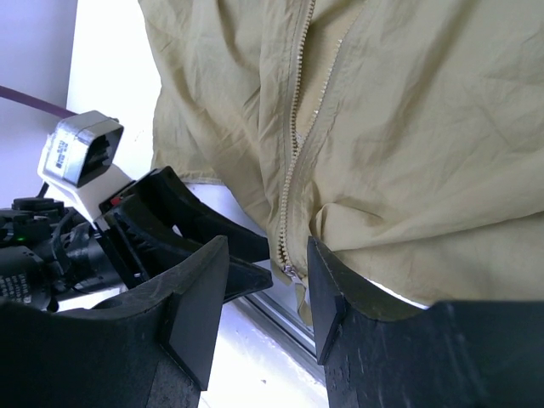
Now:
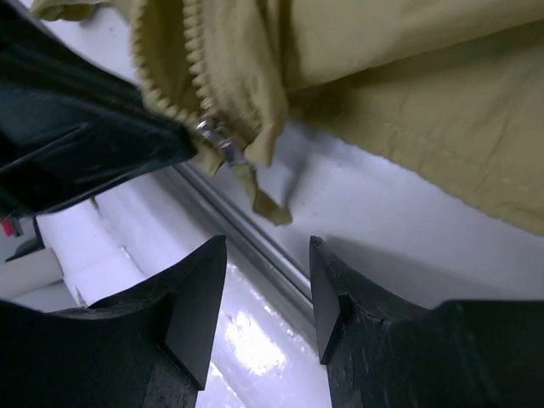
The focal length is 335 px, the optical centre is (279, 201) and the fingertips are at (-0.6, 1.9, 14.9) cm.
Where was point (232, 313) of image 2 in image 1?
[267, 378]
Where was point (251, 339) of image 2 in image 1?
[280, 393]
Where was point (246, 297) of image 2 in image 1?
[282, 364]
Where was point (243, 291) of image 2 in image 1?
[281, 360]
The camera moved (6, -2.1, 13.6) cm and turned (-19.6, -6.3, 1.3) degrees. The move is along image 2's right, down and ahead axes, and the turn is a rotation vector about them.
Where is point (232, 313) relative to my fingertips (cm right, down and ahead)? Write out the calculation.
Same point in image 1: (267, 378)
Lens distortion: small
Without the rotation = (267, 378) rotated by (19.6, 6.3, -1.3) degrees = (306, 250)
Shift in x = 306 - 232 = 74 px
Pixels from centre = 306 - 279 = 27 px
Depth = (focal length * move right - pixels from centre * move ahead) / shift = (335 * 6 - 27 * 13.6) / 74 = (2010 - 367.2) / 74 = 1642.8 / 74 = 22.2 cm
Right of the camera = (x - centre x) * depth / focal length = (232 - 279) * 22.2 / 335 = -3.1 cm
Down from the camera = (y - centre y) * depth / focal length = (313 - 201) * 22.2 / 335 = 7.4 cm
From the fingertips = (right, down, depth) - fingertips = (-3.1, 7.4, 22.2) - (-0.6, 1.9, 14.9) = (-2.5, 5.5, 7.3) cm
Would closing now pinch that exact spot? no
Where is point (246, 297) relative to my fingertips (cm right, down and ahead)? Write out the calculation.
Same point in image 1: (282, 364)
Lens distortion: small
Without the rotation = (282, 364) rotated by (19.6, 6.3, -1.3) degrees = (319, 238)
Shift in x = 319 - 246 = 73 px
Pixels from centre = 319 - 279 = 40 px
Depth = (focal length * move right - pixels from centre * move ahead) / shift = (335 * 6 - 40 * 13.6) / 73 = (2010 - 544) / 73 = 1466 / 73 = 20.1 cm
Right of the camera = (x - centre x) * depth / focal length = (246 - 279) * 20.1 / 335 = -2.0 cm
Down from the camera = (y - centre y) * depth / focal length = (297 - 201) * 20.1 / 335 = 5.8 cm
From the fingertips = (right, down, depth) - fingertips = (-2.0, 5.8, 20.1) - (-0.6, 1.9, 14.9) = (-1.4, 3.9, 5.2) cm
Would closing now pinch that exact spot? no
